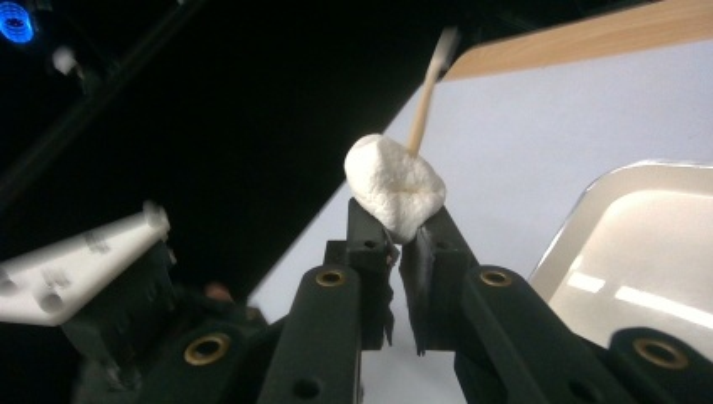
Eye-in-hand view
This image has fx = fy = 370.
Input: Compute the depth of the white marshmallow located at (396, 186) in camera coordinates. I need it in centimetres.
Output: Looks like 9.5 centimetres.
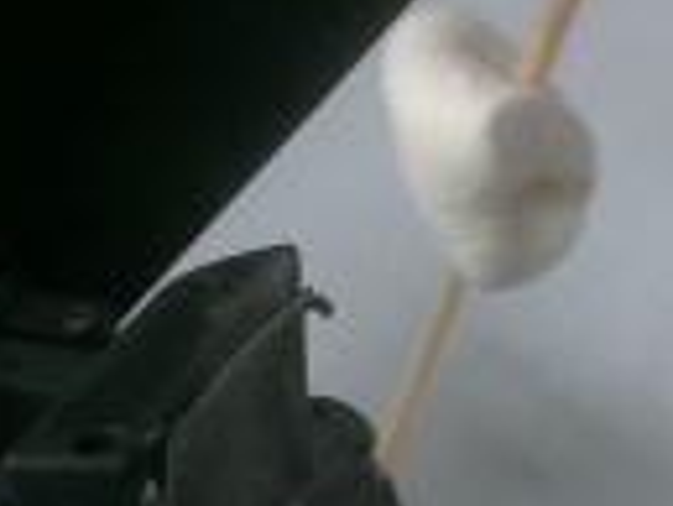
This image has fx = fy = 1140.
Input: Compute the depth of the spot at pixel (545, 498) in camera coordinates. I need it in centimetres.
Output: Looks like 27.5 centimetres.
